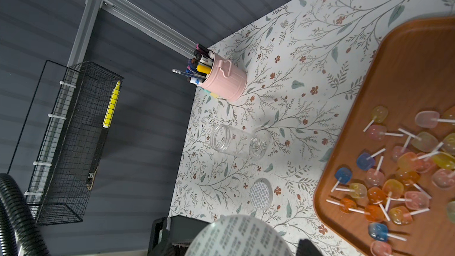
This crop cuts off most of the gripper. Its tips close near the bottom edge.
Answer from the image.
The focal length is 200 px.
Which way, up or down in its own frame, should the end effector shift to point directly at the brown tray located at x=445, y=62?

Up

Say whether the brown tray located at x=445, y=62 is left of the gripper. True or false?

False

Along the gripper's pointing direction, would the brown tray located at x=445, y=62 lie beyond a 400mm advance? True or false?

False

